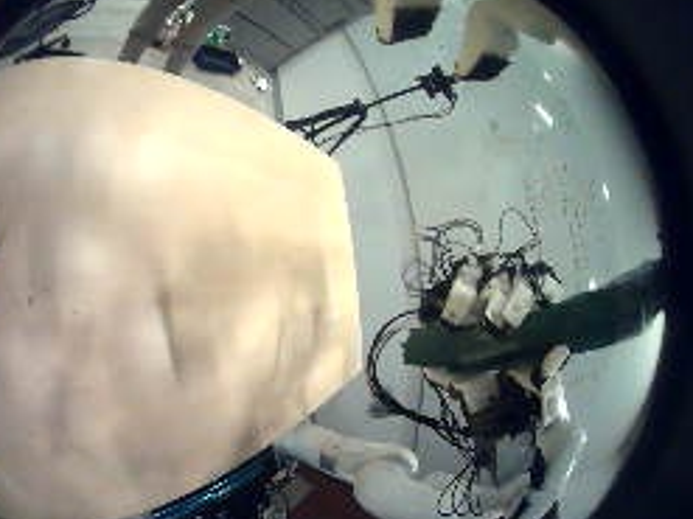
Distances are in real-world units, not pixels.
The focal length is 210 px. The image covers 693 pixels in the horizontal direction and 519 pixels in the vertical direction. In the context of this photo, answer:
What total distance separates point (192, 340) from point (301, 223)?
0.344 metres

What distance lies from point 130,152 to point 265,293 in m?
0.301

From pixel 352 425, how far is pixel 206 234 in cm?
166.8

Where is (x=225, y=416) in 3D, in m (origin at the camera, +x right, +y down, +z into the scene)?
(-0.164, 0.233, 0.221)

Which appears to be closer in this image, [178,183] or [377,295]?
[178,183]

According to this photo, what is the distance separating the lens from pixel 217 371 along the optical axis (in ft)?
0.751

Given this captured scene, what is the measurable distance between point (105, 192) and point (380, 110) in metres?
1.282

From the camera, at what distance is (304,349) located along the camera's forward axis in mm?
417

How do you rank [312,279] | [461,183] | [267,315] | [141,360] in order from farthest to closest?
[461,183] > [312,279] > [267,315] > [141,360]

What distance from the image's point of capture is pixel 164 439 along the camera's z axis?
0.132 m

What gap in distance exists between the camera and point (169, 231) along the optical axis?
204mm

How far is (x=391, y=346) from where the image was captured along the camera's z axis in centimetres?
122.9

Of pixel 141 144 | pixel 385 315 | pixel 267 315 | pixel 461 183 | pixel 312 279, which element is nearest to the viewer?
pixel 141 144

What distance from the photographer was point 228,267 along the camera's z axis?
11.06 inches

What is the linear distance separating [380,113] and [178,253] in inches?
48.88

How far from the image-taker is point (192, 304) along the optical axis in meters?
0.217

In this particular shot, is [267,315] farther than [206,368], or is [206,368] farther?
[267,315]

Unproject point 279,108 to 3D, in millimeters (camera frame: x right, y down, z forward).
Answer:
(-461, -1256, 1465)

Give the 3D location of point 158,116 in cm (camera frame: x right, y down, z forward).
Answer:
(-25.1, -22.7, 19.3)

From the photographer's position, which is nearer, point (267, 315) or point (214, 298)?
point (214, 298)

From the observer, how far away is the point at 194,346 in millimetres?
208

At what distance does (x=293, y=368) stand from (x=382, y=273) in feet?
2.822

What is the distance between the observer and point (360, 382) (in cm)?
131.2
